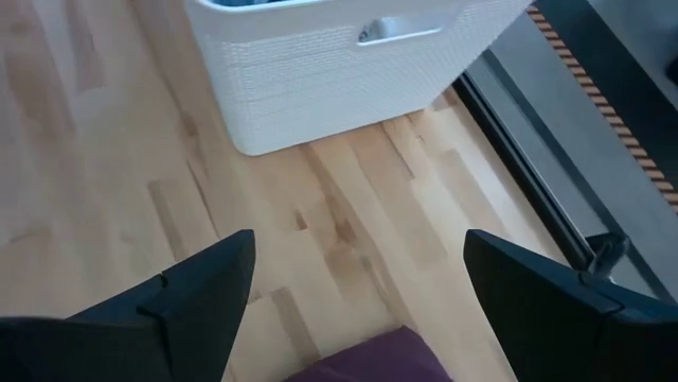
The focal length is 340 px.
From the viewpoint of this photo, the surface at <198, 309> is 6.9cm away.
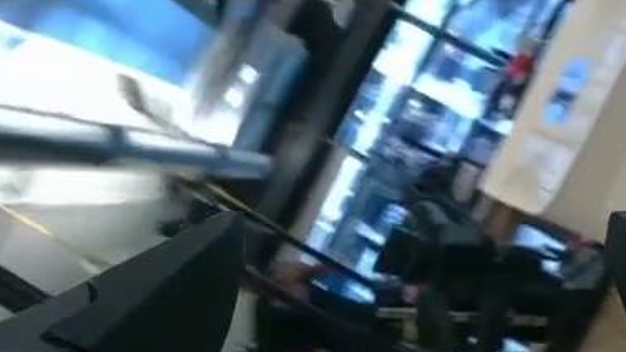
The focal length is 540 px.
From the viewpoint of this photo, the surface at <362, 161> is 464.8cm away.
